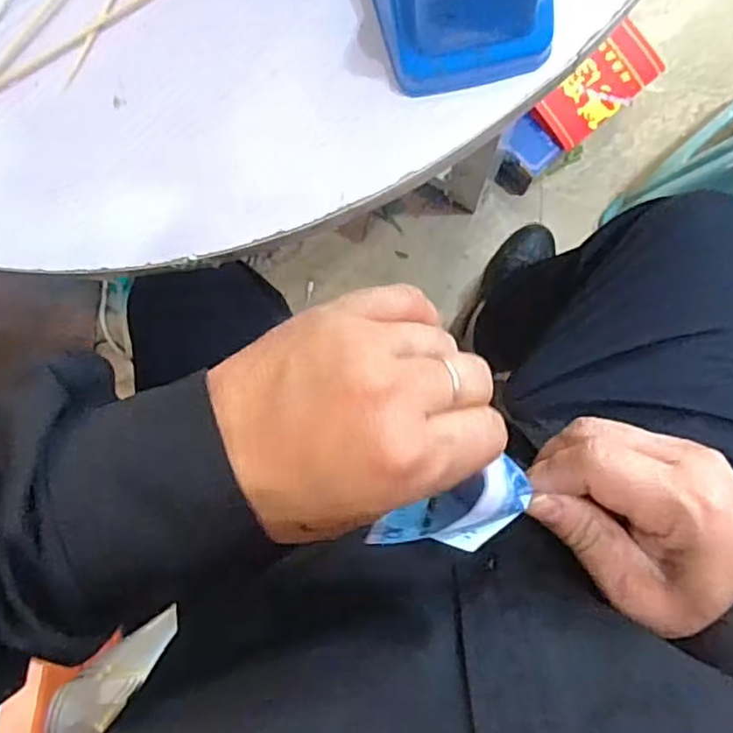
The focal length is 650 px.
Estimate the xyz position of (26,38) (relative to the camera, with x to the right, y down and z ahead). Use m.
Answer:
(-0.171, -0.165, 0.313)

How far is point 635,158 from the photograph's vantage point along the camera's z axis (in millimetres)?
970

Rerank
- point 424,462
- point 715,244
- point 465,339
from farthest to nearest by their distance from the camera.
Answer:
1. point 465,339
2. point 715,244
3. point 424,462

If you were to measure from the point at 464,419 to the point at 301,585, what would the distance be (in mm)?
144

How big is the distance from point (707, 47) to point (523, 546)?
955 mm

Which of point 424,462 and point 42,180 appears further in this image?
point 42,180

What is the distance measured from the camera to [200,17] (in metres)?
0.303

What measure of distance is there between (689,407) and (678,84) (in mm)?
681

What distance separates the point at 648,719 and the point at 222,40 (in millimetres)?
324

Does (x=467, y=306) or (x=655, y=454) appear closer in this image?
(x=655, y=454)

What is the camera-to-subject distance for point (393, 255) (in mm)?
1001

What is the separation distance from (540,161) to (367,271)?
28.9 centimetres

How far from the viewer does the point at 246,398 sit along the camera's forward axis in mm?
220

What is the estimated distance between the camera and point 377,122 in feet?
0.976

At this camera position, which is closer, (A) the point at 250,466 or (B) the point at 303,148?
(A) the point at 250,466

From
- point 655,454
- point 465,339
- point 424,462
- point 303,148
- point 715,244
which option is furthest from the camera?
point 465,339

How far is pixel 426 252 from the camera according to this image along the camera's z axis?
100.2 centimetres

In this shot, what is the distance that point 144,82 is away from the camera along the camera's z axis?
1.007 ft

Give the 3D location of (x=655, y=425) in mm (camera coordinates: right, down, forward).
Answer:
(216, 42, 508)

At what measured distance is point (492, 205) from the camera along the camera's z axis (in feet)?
3.236

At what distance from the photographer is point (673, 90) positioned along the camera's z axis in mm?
967

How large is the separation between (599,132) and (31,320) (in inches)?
35.16

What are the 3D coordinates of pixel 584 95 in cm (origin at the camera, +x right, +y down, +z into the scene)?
(28.5, -35.8, 86.2)
